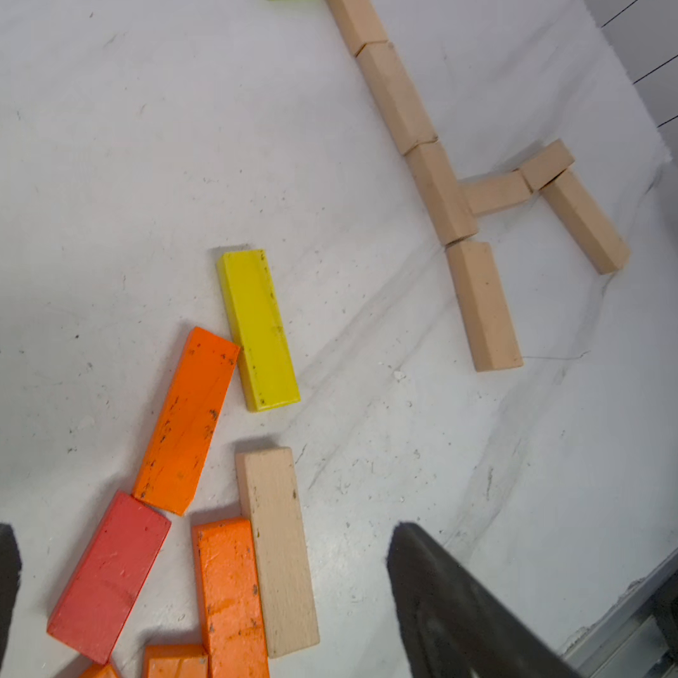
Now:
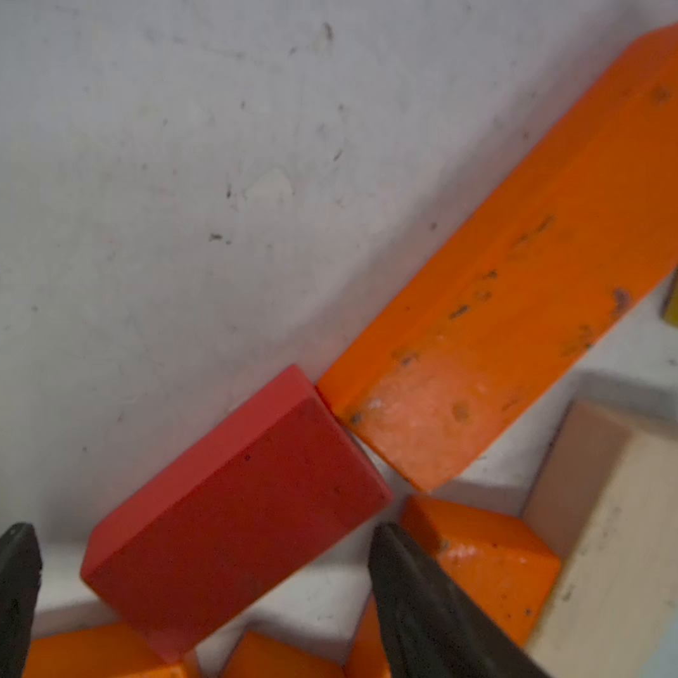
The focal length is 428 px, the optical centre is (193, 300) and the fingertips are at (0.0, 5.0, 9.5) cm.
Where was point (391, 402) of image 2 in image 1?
[154, 483]
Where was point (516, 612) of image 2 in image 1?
[243, 552]
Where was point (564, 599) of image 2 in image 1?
[258, 537]
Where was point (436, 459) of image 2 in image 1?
[179, 498]
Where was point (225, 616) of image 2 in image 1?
[121, 622]
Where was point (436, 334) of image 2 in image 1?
[158, 450]
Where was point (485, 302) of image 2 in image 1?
[170, 432]
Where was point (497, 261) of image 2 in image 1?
[167, 417]
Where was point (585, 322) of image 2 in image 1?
[206, 424]
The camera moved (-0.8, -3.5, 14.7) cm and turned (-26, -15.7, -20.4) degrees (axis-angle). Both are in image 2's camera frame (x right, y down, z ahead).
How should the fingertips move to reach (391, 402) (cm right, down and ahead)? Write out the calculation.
Same point in image 1: (154, 483)
Lens distortion: small
Corrected for the turn = (154, 483) rotated by (26, 15.7, 20.4) degrees = (246, 279)
Shift in x = 246 - 391 = -145 px
Pixels from centre = 246 - 193 = 53 px
Depth = (focal length * move right - pixels from centre * move ahead) / shift = (428 * (-0.8) - 53 * 14.7) / (-145) = (-342.4 - 779.1) / (-145) = -1121.5 / (-145) = 7.7 cm
Right of the camera = (x - centre x) * depth / focal length = (391 - 193) * 7.7 / 428 = 3.6 cm
Down from the camera = (y - centre y) * depth / focal length = (402 - 300) * 7.7 / 428 = 1.8 cm
From the fingertips = (right, down, depth) - fingertips = (3.6, 1.8, 7.7) - (0.0, 5.0, 9.5) = (3.6, -3.2, -1.8) cm
Between the fingers? no
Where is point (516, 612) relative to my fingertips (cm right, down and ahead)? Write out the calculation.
Same point in image 1: (243, 552)
Lens distortion: small
Corrected for the turn = (243, 552) rotated by (26, 15.7, 20.4) degrees = (300, 362)
Shift in y = 362 - 612 = -250 px
Pixels from centre = 362 - 300 = 62 px
Depth = (focal length * move down - pixels from centre * move ahead) / shift = (428 * (-3.5) - 62 * 14.7) / (-250) = (-1498 - 911.4) / (-250) = -2409.4 / (-250) = 9.6 cm
Right of the camera ~ 7.2 cm
Down from the camera ~ 6.6 cm
From the fingertips = (right, down, depth) - fingertips = (7.2, 6.6, 9.6) - (0.0, 5.0, 9.5) = (7.2, 1.6, 0.1) cm
Between the fingers? no
